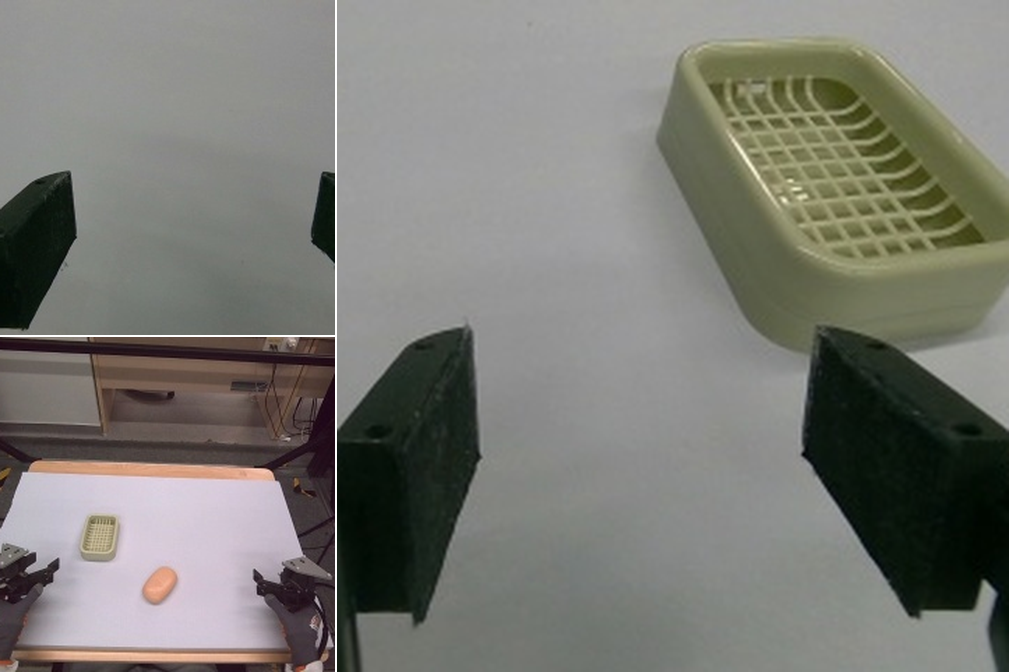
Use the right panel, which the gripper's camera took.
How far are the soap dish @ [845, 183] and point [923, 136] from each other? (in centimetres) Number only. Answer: 3.3
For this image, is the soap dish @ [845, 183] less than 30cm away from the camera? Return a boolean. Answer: True
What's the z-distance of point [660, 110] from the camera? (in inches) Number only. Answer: 10.0
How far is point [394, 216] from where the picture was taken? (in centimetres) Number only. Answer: 18.8
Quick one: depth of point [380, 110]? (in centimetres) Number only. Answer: 22.1
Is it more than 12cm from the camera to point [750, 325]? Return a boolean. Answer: True
